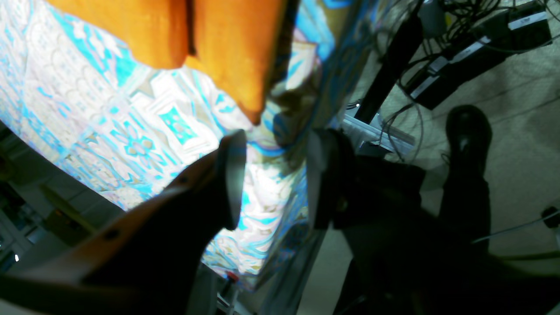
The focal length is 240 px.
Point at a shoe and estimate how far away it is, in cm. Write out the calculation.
Location: (467, 125)
Edge pixels: (462, 169), (473, 106)
Size in the image = √((473 - 462)² + (169 - 106)²) = 64 px
Actual size ≈ 19.9 cm
Depth = focal length · actual size / size in the image = 240 · 19.9 / 64 = 74.6 cm
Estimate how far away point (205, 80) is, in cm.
13.5
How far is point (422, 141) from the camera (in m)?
0.86
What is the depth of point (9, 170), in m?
1.81
